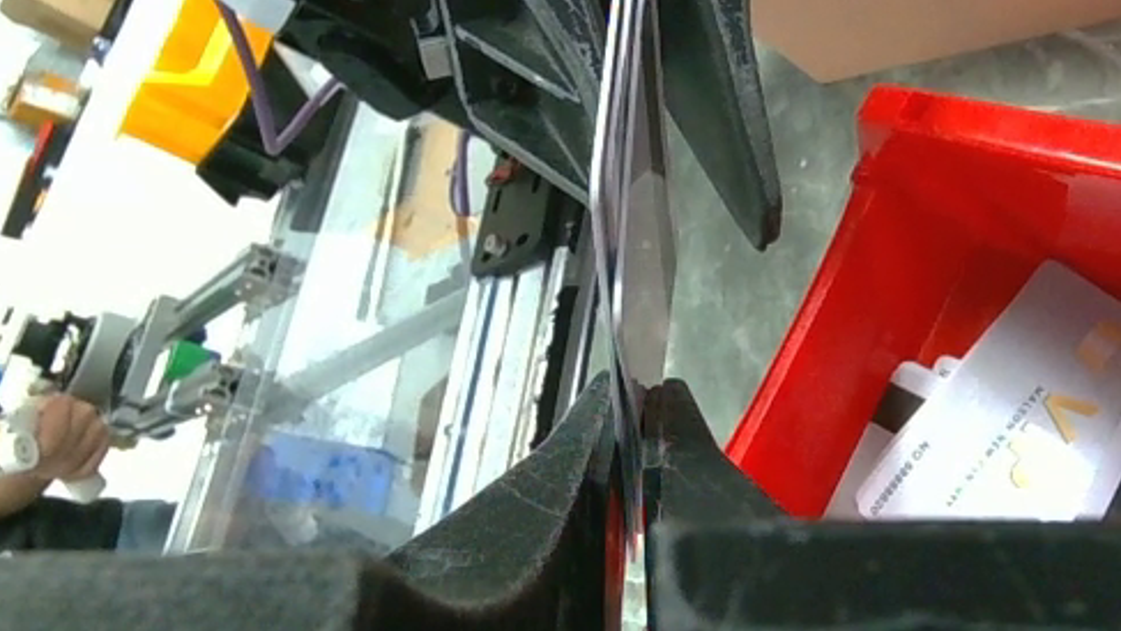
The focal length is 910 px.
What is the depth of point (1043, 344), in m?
0.23
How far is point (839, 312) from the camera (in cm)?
24.5
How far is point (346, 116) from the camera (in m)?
0.86
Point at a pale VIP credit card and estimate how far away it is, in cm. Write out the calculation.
Location: (1007, 441)
Edge pixels: (947, 378), (1095, 476)
Size in the image = sqrt((1095 - 947)^2 + (476 - 378)^2) = 178 px
Real size ≈ 4.6 cm
Depth = focal length * real size / size in the image = 910 * 4.6 / 178 = 23.5 cm
